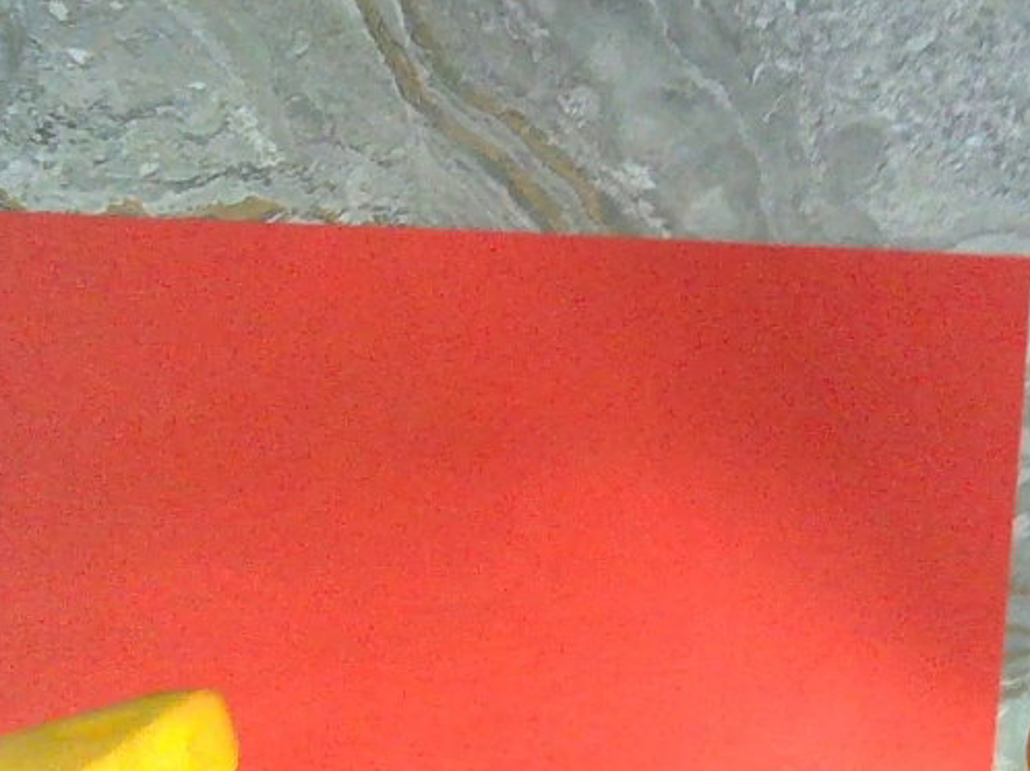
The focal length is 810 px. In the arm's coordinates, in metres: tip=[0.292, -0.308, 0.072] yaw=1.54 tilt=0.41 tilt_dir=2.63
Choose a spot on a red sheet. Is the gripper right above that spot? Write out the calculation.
Red sheet: pixel (580, 561)
Spot straight below the gripper: (567, 596)
Offset right in the image ≈ 0.003 m
Offset up in the image ≈ 0.007 m
Image right, in the arm's axes = (cos(yaw), sin(yaw)) = (cos(1.54), sin(1.54)) = (0.031, 1.000)
Image up, in the arm's axes = (-sin(yaw), cos(yaw)) = (-1.000, 0.031)
Move = offset right · image right + offset up · image up = 0.003 · (0.031, 1.000) + 0.007 · (-1.000, 0.031) = (-0.007, 0.003) m
Goal = tip + move = (0.292, -0.308) + (-0.007, 0.003) = (0.285, -0.305) m
Distance to move = √((-0.007)² + 0.003²) = 0.008 m
Lined up (within 0.02 m)? 0.008 < 0.02, so yes
